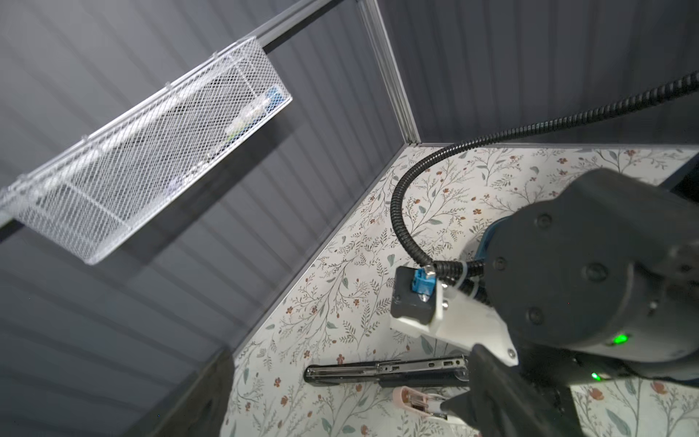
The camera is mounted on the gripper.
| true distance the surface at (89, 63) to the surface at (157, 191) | 21cm. |
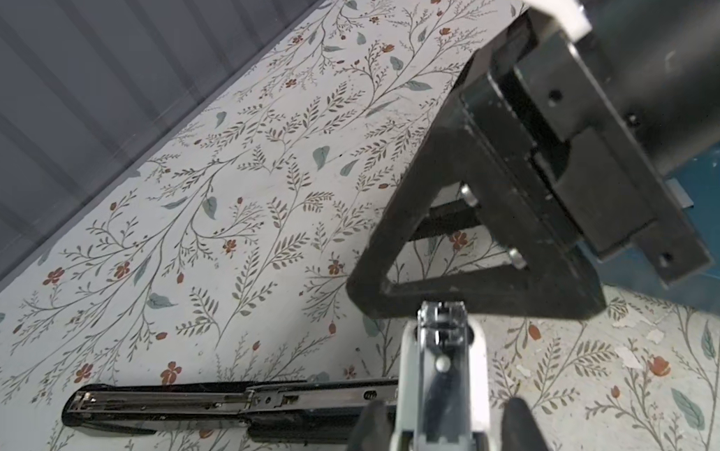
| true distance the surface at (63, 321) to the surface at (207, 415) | 21cm. |
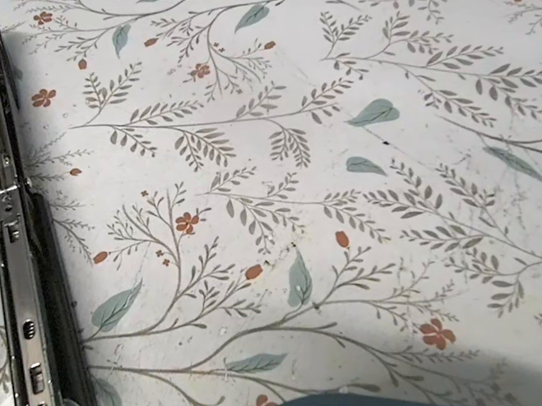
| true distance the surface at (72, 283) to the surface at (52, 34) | 20cm. |
